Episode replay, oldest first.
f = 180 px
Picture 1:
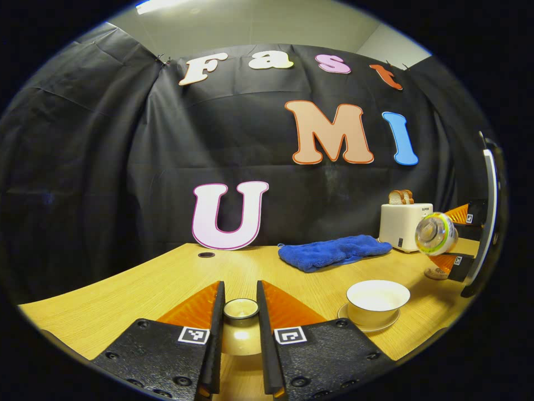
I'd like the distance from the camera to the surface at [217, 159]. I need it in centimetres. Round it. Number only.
77
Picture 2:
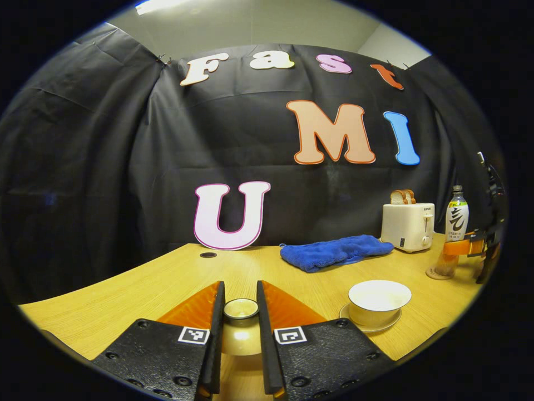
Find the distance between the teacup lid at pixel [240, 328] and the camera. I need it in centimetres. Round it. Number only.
7
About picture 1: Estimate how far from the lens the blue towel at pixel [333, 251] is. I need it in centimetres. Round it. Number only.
45
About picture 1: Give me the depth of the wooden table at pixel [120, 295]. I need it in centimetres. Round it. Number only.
19
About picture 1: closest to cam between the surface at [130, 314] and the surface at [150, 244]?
surface at [130, 314]
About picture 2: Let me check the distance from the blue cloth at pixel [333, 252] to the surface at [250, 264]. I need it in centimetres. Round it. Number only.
24
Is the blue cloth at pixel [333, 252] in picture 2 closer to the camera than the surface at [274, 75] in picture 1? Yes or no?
yes
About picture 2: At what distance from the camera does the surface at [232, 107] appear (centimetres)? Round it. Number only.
75
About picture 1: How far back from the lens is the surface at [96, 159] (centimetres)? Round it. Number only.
46
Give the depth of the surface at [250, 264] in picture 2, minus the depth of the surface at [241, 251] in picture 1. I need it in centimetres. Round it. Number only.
-15
